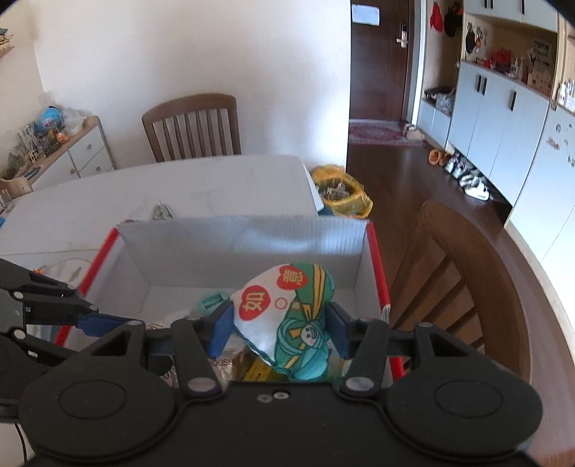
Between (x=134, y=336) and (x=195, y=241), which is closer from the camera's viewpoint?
(x=134, y=336)

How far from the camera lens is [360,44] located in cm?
206.8

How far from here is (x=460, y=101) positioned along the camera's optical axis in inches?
64.12

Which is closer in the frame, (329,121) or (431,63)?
(329,121)

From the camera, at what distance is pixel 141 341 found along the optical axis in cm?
7.4

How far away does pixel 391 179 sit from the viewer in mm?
1897

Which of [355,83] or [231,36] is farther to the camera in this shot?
[355,83]

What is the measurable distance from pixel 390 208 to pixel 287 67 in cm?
109.7

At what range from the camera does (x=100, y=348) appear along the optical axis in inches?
2.61

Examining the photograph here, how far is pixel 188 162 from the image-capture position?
23.06 inches

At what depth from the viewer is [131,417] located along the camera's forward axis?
0.040m

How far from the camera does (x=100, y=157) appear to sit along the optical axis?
112.6 centimetres

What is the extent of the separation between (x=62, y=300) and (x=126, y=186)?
1.617ft

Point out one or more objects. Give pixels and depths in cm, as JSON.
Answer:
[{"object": "white table", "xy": [180, 187], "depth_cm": 51.2}, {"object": "box", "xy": [244, 244], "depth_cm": 27.7}, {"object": "yellow-lined bin", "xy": [341, 194], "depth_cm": 128.5}, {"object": "sachet", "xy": [288, 313], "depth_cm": 13.1}, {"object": "small patterned pouch", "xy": [162, 212], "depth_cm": 43.3}]

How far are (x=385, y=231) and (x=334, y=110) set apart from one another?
76.0 cm

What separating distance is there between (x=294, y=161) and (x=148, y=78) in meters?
0.996

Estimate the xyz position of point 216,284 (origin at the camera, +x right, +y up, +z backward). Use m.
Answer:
(-0.081, -0.049, -0.324)

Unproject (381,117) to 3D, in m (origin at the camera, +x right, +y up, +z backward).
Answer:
(1.127, 1.458, -2.652)
